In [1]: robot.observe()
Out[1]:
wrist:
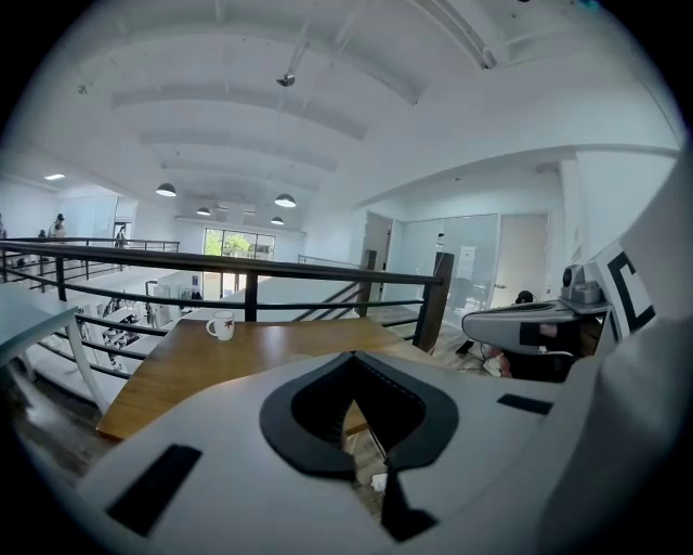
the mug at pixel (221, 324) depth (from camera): 50 centimeters.
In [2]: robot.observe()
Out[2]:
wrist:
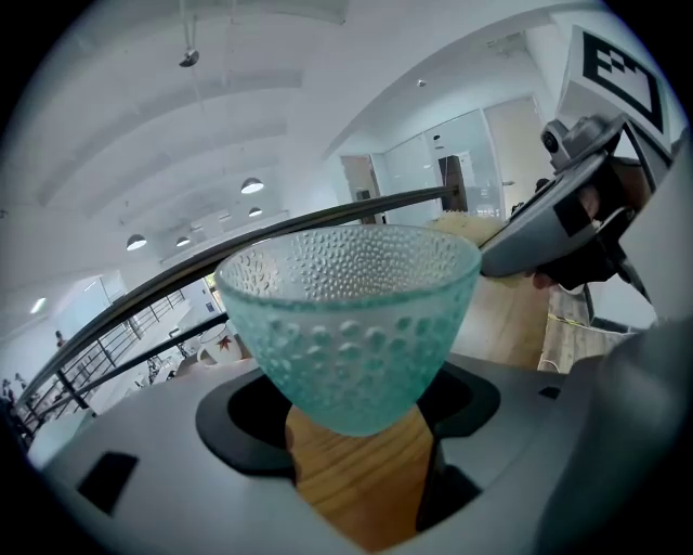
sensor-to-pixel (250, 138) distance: 274 centimeters.
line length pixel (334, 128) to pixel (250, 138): 225 centimeters.
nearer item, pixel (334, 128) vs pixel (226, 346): Pixel (226, 346).
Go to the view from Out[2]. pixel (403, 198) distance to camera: 88 centimeters.
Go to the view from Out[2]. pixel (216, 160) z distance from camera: 275 centimeters.
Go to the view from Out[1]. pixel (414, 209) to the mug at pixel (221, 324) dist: 508 centimeters.
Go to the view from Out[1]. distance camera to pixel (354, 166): 326 centimeters.
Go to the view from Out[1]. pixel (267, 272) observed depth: 81 centimeters.
